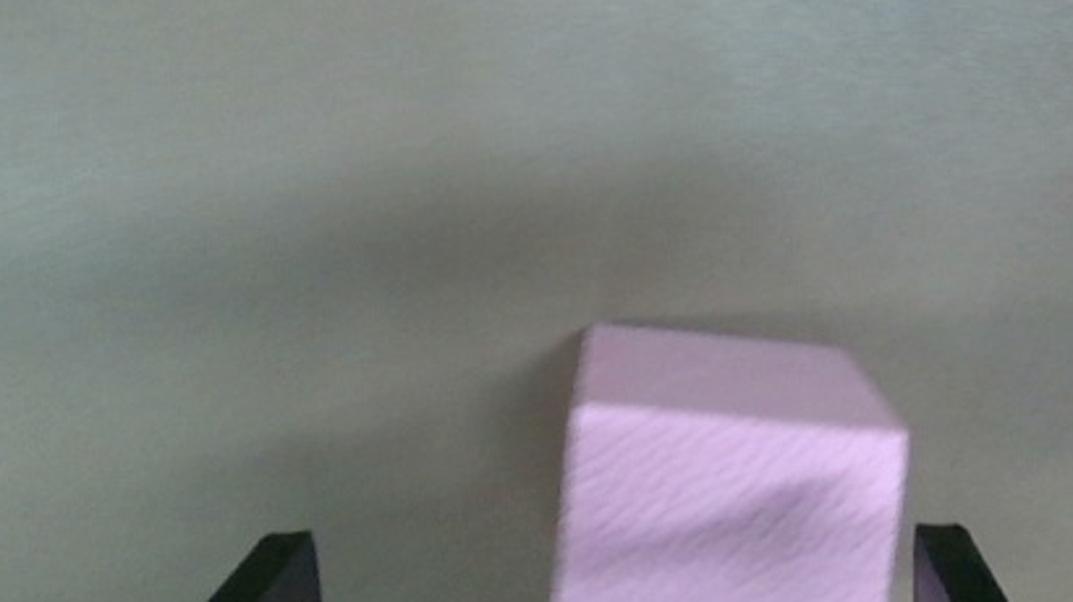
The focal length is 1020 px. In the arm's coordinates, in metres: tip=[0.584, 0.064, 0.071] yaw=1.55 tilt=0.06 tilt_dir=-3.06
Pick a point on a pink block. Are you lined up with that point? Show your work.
Pink block: at (734, 495)
Going straight down, the gripper lands at: (623, 503)
Error right in the picture ≈ 0.020 m
Error up in the picture ≈ 0.000 m
Picture right, in the arm's axes = (cos(yaw), sin(yaw)) = (cos(1.55), sin(1.55)) = (0.021, 1.000)
Picture up, in the arm's axes = (-sin(yaw), cos(yaw)) = (-1.000, 0.021)
Move = error right × picture right + error up × picture up = 0.020 × (0.021, 1.000) + 0.000 × (-1.000, 0.021) = (0.000, 0.020) m
New position = tip + move = (0.584, 0.064) + (0.000, 0.020) = (0.584, 0.084) m
Distance to move = √(0.000² + 0.020²) = 0.02000 m
Lined up (within 0.02 m)? 0.02000 ≥ 0.02, so no
